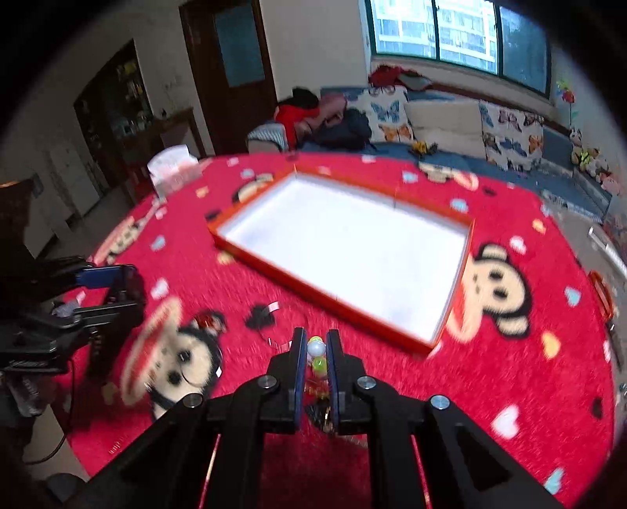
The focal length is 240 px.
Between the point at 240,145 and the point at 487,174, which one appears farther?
the point at 240,145

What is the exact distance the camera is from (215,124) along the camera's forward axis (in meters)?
2.10

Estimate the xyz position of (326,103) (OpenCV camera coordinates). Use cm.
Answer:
(8.2, -111.7, 132.9)

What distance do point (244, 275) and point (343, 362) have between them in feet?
0.67

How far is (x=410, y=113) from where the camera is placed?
1.32 metres

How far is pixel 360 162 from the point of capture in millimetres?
449

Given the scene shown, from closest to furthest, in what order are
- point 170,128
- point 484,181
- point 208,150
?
point 484,181 < point 170,128 < point 208,150

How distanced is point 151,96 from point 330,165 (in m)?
2.98

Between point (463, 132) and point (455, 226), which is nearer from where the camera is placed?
point (455, 226)

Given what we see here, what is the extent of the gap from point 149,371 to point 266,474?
16.2 centimetres

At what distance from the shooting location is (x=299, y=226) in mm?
321

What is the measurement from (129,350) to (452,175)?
1.955ft

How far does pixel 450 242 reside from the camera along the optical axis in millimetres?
274

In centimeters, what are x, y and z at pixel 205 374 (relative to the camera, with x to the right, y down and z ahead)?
(-10.3, 9.8, 19.6)

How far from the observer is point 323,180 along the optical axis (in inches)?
14.57

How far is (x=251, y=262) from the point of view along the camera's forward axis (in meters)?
0.27

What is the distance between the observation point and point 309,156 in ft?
1.63
